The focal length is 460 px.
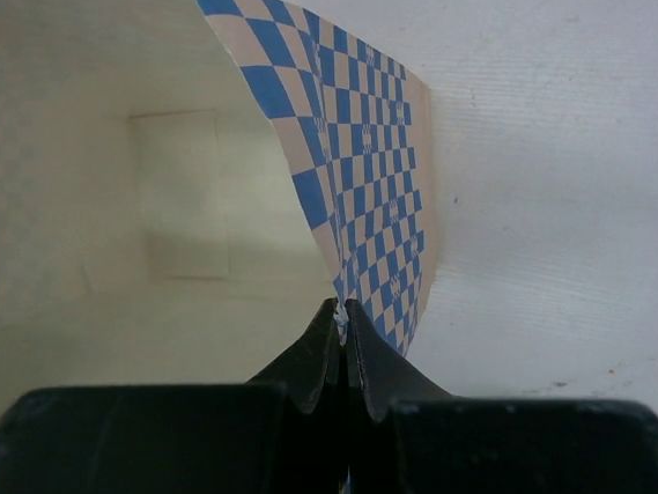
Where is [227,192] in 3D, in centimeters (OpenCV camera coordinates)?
(-9.0, -4.8, 40.9)

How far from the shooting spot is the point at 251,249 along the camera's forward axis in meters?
0.412

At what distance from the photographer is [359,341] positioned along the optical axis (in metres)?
0.106

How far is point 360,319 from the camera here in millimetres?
124

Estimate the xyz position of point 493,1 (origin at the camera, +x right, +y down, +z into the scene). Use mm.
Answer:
(118, -176, 321)

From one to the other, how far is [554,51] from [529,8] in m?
0.035

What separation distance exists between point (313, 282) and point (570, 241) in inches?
8.13

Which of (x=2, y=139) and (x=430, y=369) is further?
(x=430, y=369)

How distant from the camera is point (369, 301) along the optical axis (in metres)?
0.174

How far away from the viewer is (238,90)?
1.215 ft

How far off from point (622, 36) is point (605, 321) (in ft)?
0.668

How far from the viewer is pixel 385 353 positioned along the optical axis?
0.099m

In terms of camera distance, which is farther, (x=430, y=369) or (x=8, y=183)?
(x=430, y=369)

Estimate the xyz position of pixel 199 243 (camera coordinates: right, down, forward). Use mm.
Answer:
(-120, -3, 428)

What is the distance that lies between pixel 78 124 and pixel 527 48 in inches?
13.28

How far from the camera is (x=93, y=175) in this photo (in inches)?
14.70

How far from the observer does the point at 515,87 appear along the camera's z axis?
12.83 inches

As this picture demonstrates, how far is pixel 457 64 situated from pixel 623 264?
0.193 meters

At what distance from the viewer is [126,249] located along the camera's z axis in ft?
1.333

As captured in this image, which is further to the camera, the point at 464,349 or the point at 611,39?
the point at 464,349

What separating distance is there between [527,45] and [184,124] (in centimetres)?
28.2
